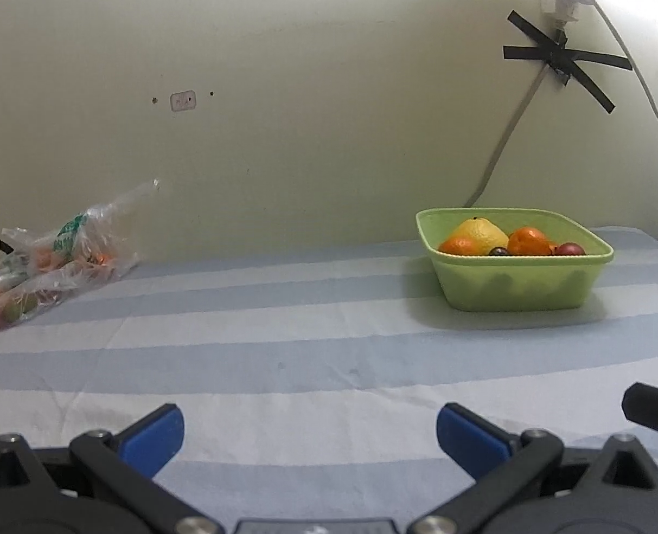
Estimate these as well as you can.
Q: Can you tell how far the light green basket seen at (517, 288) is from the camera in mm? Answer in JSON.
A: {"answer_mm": 299}
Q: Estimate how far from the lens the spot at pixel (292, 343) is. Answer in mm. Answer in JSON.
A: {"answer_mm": 304}
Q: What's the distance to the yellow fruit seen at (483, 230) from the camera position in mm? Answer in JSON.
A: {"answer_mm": 335}
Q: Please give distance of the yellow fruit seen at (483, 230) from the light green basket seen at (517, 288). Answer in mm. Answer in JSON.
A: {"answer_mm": 62}
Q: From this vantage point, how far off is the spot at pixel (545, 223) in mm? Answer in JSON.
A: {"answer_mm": 414}
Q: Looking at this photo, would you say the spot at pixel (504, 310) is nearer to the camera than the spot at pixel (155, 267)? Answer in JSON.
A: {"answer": true}
